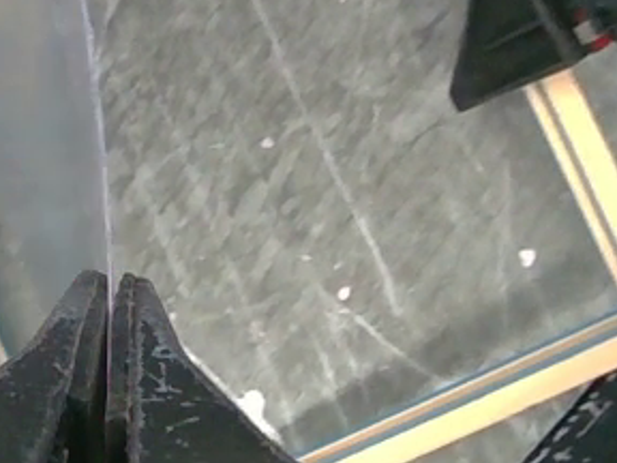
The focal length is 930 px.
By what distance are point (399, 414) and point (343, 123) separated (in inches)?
6.54

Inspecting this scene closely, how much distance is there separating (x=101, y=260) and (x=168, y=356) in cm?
41.9

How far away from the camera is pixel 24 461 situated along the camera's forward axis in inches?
2.92

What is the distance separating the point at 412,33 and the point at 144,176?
0.179 m

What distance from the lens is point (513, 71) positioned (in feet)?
1.518

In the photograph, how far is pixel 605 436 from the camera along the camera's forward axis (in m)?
0.548

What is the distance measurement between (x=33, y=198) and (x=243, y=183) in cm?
12.0

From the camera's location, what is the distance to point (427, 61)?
554mm

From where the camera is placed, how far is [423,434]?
523 mm

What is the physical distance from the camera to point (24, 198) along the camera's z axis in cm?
50.7

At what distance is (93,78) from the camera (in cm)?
51.9

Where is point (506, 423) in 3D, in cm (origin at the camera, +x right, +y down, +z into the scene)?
(10.6, 10.5, 54.2)

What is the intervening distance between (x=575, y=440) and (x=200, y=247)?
232 millimetres

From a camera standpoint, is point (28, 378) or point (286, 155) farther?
point (286, 155)

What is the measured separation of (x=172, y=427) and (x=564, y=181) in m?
0.503

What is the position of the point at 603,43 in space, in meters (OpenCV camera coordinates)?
(0.126, -0.083, 0.426)

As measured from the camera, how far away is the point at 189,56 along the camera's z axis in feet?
1.739

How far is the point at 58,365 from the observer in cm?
10.0

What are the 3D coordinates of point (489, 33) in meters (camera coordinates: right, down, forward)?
(0.085, -0.096, 0.460)
